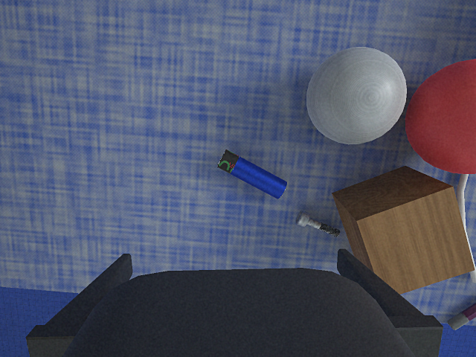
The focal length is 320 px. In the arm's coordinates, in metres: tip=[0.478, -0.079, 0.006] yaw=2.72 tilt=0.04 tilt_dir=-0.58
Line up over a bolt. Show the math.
Bolt: pixel (314, 223)
Where the gripper would land: (239, 197)
Error right in the image: about 0.055 m
Error up in the image: about -0.018 m
Image right, in the arm's axes = (cos(yaw), sin(yaw)) = (cos(2.72), sin(2.72)) = (-0.912, 0.409)
Image up, in the arm's axes = (-sin(yaw), cos(yaw)) = (-0.409, -0.912)
Move = error right * image right + error up * image up = 0.055 * (-0.912, 0.409) + (-0.018) * (-0.409, -0.912) = (-0.043, 0.039) m
New position = tip + move = (0.478, -0.079) + (-0.043, 0.039) = (0.435, -0.040) m
Length of the move = sqrt((-0.043)^2 + 0.039^2) = 0.058 m
Lined up already (within 0.02 m)? 0.058 >= 0.02, so no
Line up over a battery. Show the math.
Battery: pixel (252, 174)
Where the gripper would land: (239, 197)
Error right in the image: about 0.010 m
Error up in the image: about 0.021 m
Image right, in the arm's axes = (cos(yaw), sin(yaw)) = (cos(2.72), sin(2.72)) = (-0.912, 0.409)
Image up, in the arm's axes = (-sin(yaw), cos(yaw)) = (-0.409, -0.912)
Move = error right * image right + error up * image up = 0.010 * (-0.912, 0.409) + 0.021 * (-0.409, -0.912) = (-0.018, -0.015) m
New position = tip + move = (0.478, -0.079) + (-0.018, -0.015) = (0.460, -0.094) m
Length of the move = sqrt((-0.018)^2 + (-0.015)^2) = 0.023 m
Lined up already (within 0.02 m)? 0.023 >= 0.02, so no
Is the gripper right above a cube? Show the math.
Cube: pixel (405, 228)
Where the gripper would land: (239, 197)
Error right in the image: about 0.097 m
Error up in the image: about -0.002 m
Image right, in the arm's axes = (cos(yaw), sin(yaw)) = (cos(2.72), sin(2.72)) = (-0.912, 0.409)
Image up, in the arm's axes = (-sin(yaw), cos(yaw)) = (-0.409, -0.912)
Move = error right * image right + error up * image up = 0.097 * (-0.912, 0.409) + (-0.002) * (-0.409, -0.912) = (-0.088, 0.041) m
New position = tip + move = (0.478, -0.079) + (-0.088, 0.041) = (0.390, -0.038) m
Length of the move = sqrt((-0.088)^2 + 0.041^2) = 0.097 m
Lined up (within 0.02 m)? 0.097 >= 0.02, so no
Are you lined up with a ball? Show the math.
Ball: pixel (356, 95)
Where the gripper would land: (239, 197)
Error right in the image: about 0.064 m
Error up in the image: about 0.073 m
Image right, in the arm's axes = (cos(yaw), sin(yaw)) = (cos(2.72), sin(2.72)) = (-0.912, 0.409)
Image up, in the arm's axes = (-sin(yaw), cos(yaw)) = (-0.409, -0.912)
Move = error right * image right + error up * image up = 0.064 * (-0.912, 0.409) + 0.073 * (-0.409, -0.912) = (-0.088, -0.040) m
New position = tip + move = (0.478, -0.079) + (-0.088, -0.040) = (0.390, -0.119) m
Length of the move = sqrt((-0.088)^2 + (-0.040)^2) = 0.097 m
Lined up (within 0.02 m)? 0.097 >= 0.02, so no
